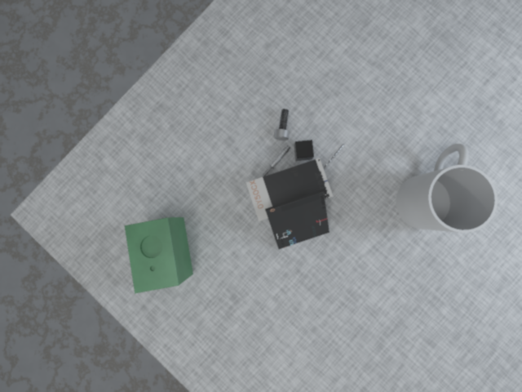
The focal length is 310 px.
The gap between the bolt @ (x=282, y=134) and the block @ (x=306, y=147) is 1 cm.
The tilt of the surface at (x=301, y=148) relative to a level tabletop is 0 degrees.
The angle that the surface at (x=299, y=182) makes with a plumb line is 90 degrees.
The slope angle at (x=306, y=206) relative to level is 47 degrees.
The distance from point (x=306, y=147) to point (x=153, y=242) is 24 cm.
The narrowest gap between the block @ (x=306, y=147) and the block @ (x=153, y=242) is 19 cm.
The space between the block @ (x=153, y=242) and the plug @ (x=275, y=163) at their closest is 13 cm.
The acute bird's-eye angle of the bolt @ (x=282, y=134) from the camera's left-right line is 81 degrees.
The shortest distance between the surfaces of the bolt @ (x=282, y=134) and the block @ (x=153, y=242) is 18 cm.
